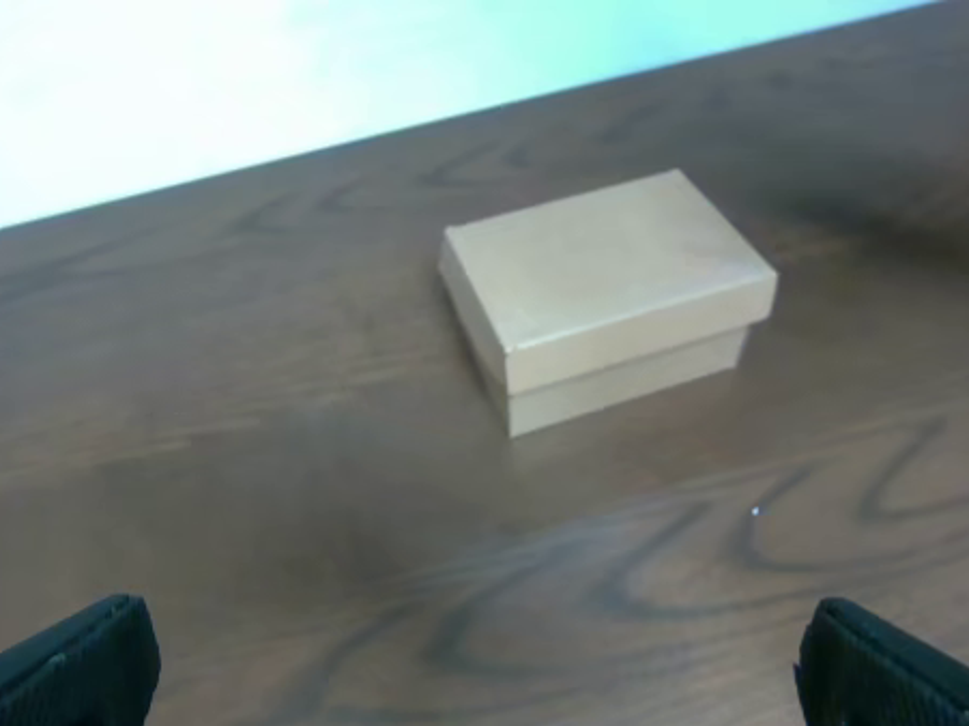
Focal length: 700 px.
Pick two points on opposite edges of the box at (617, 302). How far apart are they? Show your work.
Real size ≈ 15.9 cm
Edge pixels: (583, 194), (646, 393)
Apparent size = √((646 − 583)² + (393 − 194)²) = 209 px
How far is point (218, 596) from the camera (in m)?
0.473
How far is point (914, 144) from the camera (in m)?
0.707
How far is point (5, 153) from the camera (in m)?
0.676
